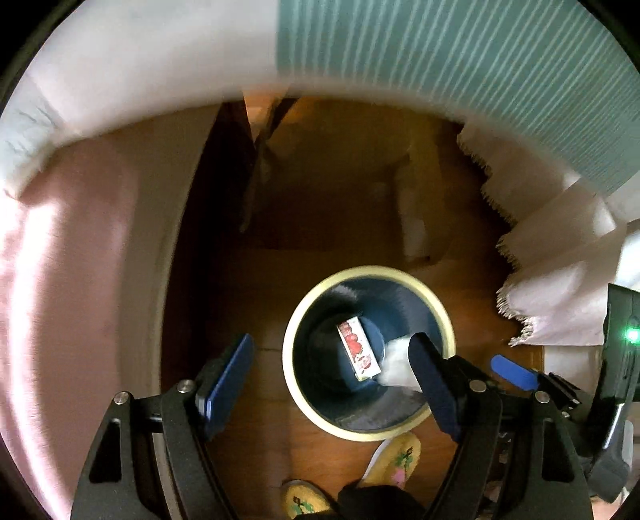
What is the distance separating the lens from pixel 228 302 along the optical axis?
0.415 m

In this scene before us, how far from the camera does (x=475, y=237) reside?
19.85 inches

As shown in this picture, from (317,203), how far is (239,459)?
1.809ft

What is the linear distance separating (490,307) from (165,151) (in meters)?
0.618

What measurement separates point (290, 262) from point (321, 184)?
0.599 feet

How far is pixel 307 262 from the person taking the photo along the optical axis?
0.448 m

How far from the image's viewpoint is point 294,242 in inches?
17.94

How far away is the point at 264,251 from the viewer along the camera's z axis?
0.446 metres

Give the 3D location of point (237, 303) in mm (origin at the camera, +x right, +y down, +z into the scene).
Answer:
(-162, 54, 417)

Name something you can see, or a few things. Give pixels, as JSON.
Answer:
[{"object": "round bin", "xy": [442, 320]}, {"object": "red-and-white carton", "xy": [359, 347]}]

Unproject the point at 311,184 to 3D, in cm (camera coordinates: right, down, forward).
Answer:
(-3.4, -18.7, 49.3)

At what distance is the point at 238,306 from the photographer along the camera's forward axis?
1.363ft

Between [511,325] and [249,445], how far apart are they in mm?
634

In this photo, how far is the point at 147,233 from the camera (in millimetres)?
159

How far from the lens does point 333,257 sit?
0.454 m
